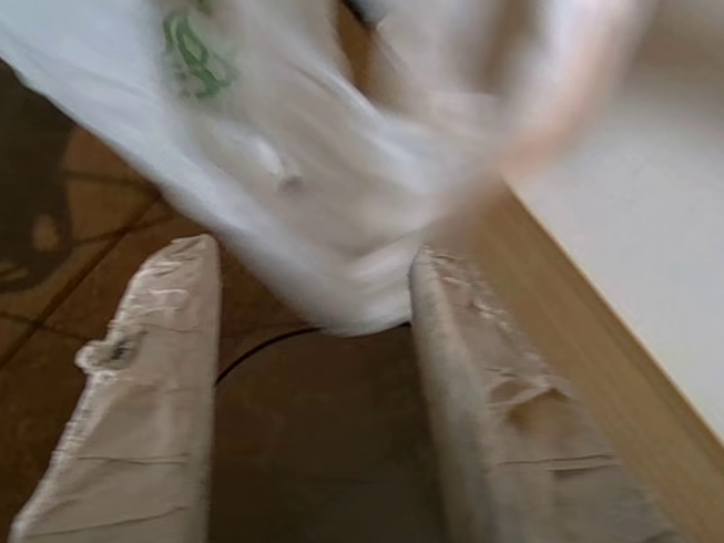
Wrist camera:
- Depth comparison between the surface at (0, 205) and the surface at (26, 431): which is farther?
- The surface at (26, 431)
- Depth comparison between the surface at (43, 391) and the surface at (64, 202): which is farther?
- The surface at (43, 391)
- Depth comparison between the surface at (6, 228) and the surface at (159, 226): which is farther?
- The surface at (159, 226)
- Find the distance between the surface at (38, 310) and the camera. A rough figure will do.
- Approx. 23 inches
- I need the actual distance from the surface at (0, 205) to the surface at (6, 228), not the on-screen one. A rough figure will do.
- Approx. 1 inch
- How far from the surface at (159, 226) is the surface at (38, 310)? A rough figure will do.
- Approx. 5 inches
